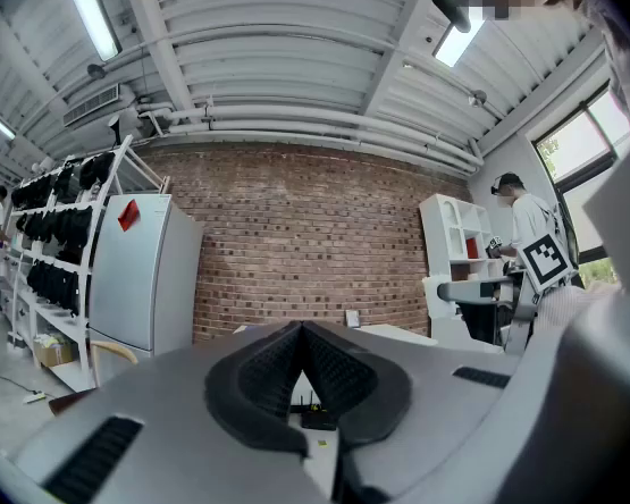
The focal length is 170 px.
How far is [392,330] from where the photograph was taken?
1.184 metres

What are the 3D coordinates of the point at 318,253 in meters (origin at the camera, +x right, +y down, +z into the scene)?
(0.029, 0.015, 1.449)

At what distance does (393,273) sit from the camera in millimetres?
1549

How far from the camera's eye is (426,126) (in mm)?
1578

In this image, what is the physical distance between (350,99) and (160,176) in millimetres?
2168

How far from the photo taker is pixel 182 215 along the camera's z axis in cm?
88.9

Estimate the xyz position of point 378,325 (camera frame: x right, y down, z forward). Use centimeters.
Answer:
(55.3, 63.6, 140.9)

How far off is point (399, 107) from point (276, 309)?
2381 mm

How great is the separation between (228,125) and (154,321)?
1.685 metres

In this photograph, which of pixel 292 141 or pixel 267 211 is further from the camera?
pixel 292 141

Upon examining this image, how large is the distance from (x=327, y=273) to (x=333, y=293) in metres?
0.176

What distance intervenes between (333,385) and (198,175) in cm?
191.0

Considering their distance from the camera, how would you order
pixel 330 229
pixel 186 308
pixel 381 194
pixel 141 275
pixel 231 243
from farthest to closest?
pixel 381 194
pixel 330 229
pixel 231 243
pixel 186 308
pixel 141 275

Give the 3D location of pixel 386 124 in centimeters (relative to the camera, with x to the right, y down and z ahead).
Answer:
(70.9, -120.3, 134.5)

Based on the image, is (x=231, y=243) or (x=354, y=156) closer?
(x=231, y=243)

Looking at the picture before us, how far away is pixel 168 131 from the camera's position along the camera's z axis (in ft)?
3.783

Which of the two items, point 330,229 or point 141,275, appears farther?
point 330,229

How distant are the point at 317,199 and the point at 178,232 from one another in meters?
1.155

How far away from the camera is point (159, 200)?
2.311 feet

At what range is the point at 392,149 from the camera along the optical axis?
1677 mm

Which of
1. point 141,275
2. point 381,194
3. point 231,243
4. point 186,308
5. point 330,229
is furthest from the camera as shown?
point 381,194

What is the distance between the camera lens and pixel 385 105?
1429 mm

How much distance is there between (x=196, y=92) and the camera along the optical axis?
3.637ft
